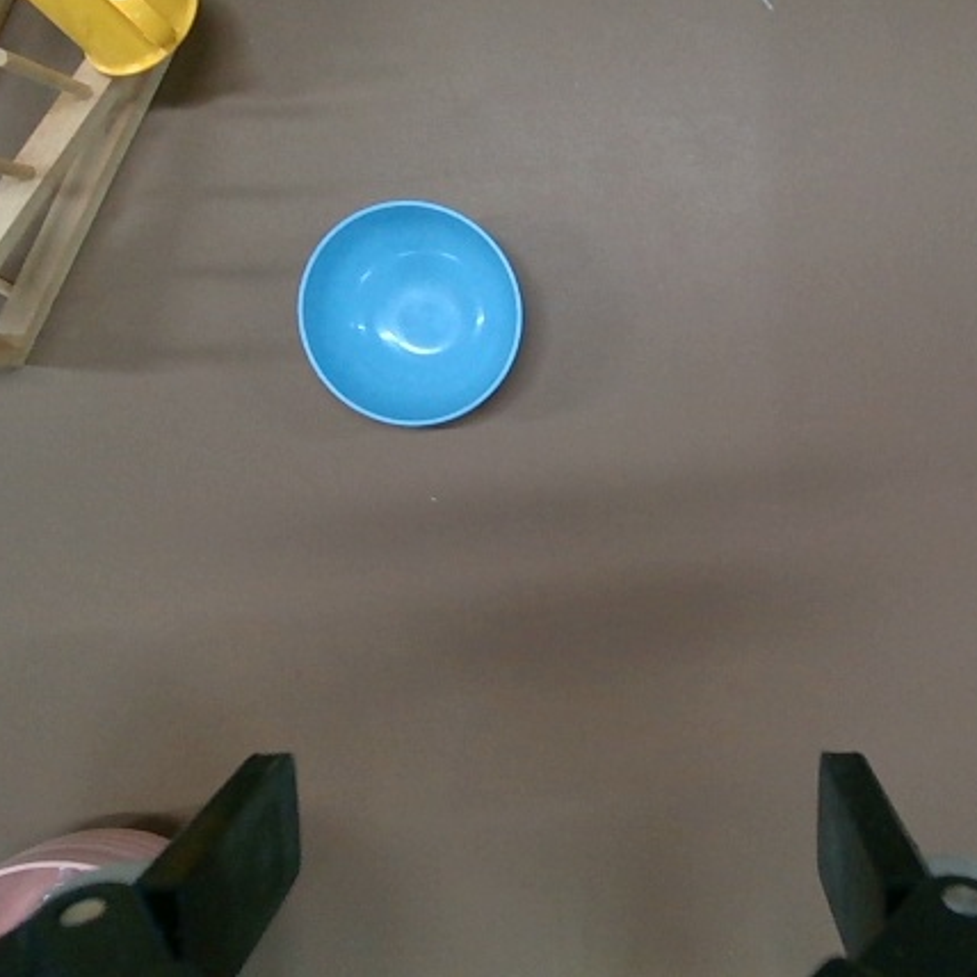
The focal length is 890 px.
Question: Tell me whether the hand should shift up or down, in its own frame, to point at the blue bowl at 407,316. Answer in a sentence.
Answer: In the gripper's frame, pointing straight at the blue bowl at 407,316 requires the gripper to move up.

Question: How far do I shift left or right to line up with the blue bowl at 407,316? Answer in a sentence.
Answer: The left-right offset of the blue bowl at 407,316 with respect to the end effector is 12.6 cm left.

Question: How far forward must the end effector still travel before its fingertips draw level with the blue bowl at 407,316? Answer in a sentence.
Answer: Projected onto the approach axis, the distance from the fingertips to the blue bowl at 407,316 comes to 41.8 cm.

